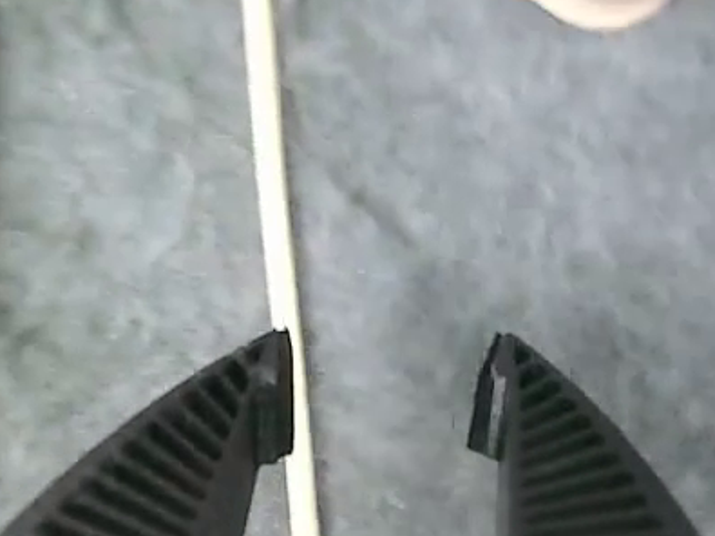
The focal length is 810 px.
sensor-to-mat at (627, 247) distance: 18.7 centimetres
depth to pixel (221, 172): 18.1 centimetres
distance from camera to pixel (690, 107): 18.9 centimetres
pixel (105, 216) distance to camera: 17.9 centimetres
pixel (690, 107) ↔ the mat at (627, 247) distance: 3.6 centimetres
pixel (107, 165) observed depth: 18.0 centimetres
